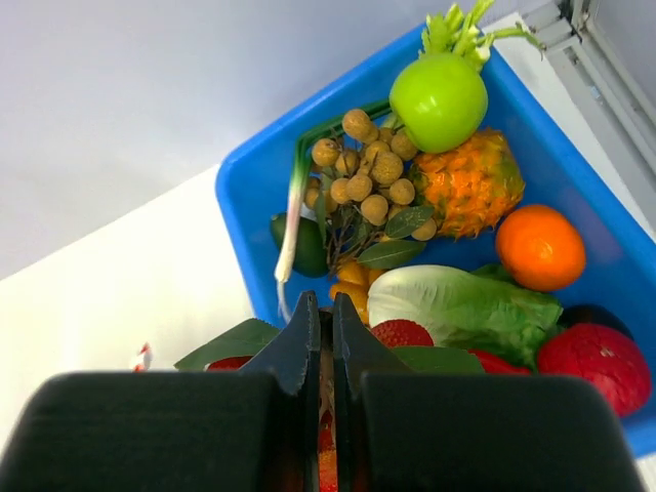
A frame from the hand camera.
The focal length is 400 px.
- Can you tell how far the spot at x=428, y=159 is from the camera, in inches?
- It's about 15.1 in away.
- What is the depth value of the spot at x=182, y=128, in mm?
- That's 523 mm.
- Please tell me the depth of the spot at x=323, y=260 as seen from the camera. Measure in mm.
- 437 mm from the camera.
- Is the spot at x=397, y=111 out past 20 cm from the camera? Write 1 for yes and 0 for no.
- 1
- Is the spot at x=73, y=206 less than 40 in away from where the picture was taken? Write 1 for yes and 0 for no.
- 1
